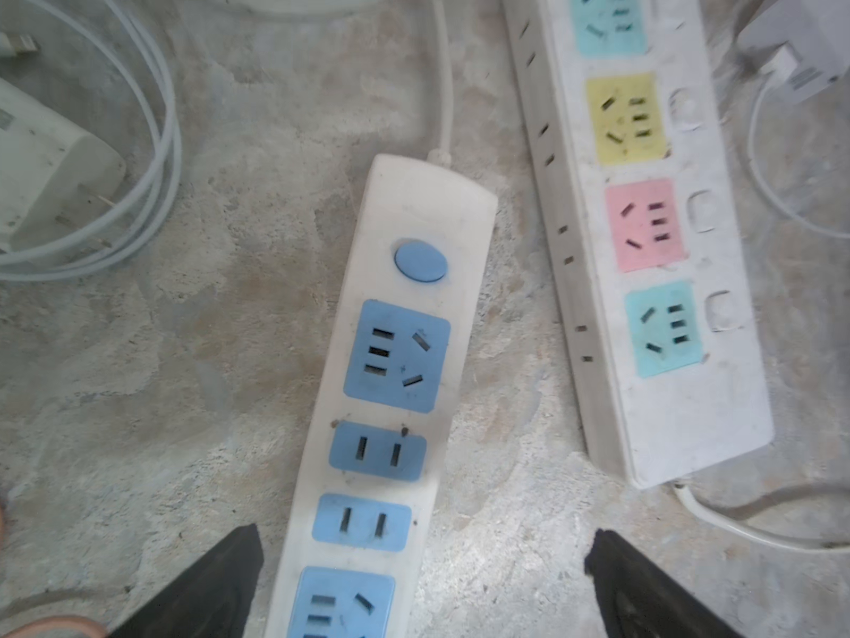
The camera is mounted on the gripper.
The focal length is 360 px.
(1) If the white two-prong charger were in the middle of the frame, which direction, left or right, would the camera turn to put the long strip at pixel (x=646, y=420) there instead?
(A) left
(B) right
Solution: B
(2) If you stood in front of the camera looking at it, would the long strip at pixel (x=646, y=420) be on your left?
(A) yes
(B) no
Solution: A
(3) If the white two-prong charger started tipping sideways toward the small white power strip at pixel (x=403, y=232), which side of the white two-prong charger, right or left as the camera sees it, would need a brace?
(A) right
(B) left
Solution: A
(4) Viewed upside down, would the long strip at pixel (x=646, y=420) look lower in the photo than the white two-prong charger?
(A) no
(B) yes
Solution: A
